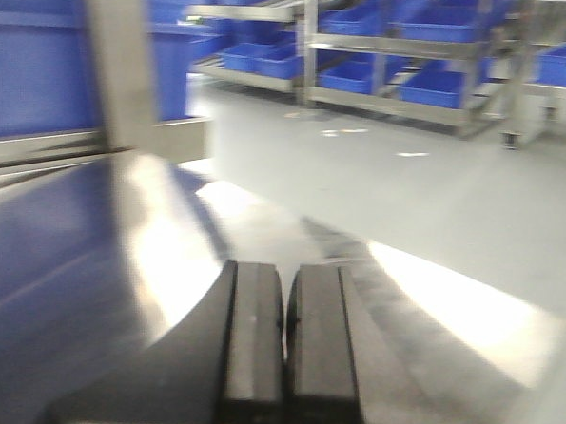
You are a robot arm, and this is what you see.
Which is closer: the spot at pixel x=523, y=406, the shiny steel table at x=94, y=253?
1. the shiny steel table at x=94, y=253
2. the spot at pixel x=523, y=406
2. the spot at pixel x=523, y=406
Along the viewing direction, how far away is the spot at pixel x=322, y=350?
1. 84mm
2. 36mm
3. 55mm
4. 129mm
1. 84mm
Find the depth of the spot at pixel x=490, y=234.
1. 1865mm
2. 3964mm
1. 1865mm
which one closer to camera, the spot at pixel x=359, y=405 or the spot at pixel x=438, y=385?
1. the spot at pixel x=438, y=385
2. the spot at pixel x=359, y=405
2. the spot at pixel x=359, y=405
Find the distance between the spot at pixel x=240, y=322 and the camera.
1. 92mm
2. 24mm
3. 58mm
4. 37mm
1. 92mm
Using depth, how far is the shiny steel table at x=94, y=253 from the spot at pixel x=438, y=385?
1. 29mm
2. 134mm
3. 289mm
4. 62mm
3. 289mm
